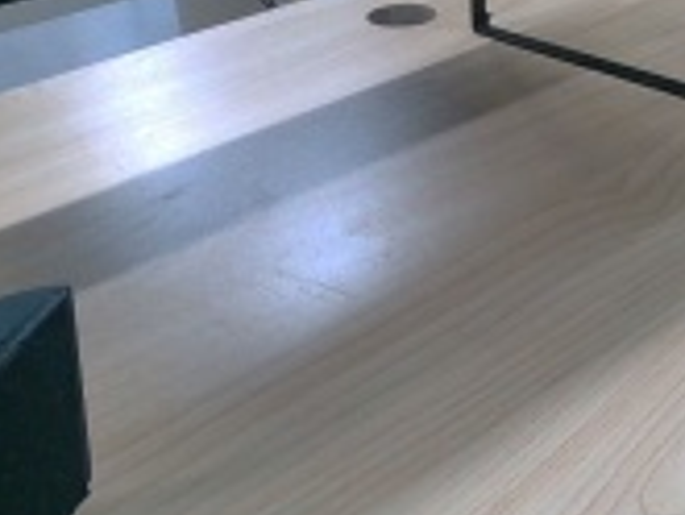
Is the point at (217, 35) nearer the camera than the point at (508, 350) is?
no

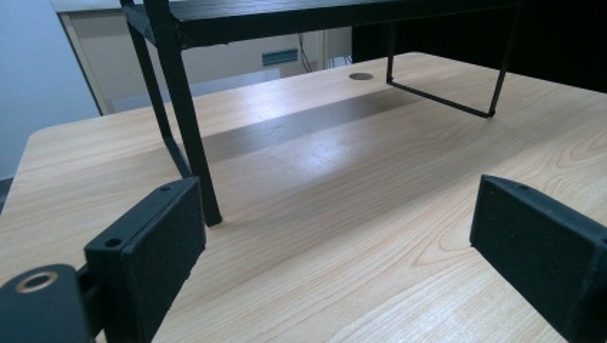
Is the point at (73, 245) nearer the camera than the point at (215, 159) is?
yes

